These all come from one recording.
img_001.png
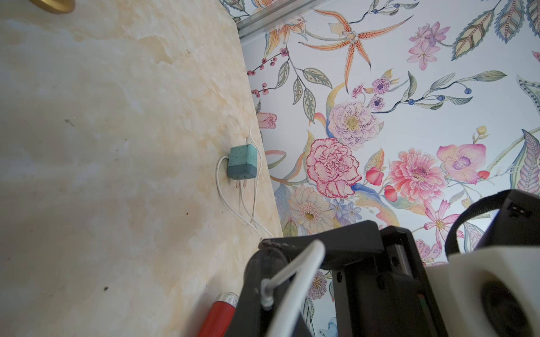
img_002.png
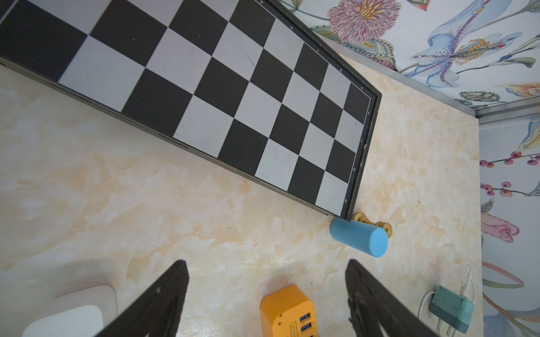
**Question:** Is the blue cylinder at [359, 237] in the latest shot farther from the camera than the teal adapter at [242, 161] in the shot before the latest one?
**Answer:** No

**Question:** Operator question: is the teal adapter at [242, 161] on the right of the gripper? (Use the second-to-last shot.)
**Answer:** No

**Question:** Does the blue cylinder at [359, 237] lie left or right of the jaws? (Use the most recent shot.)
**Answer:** Right

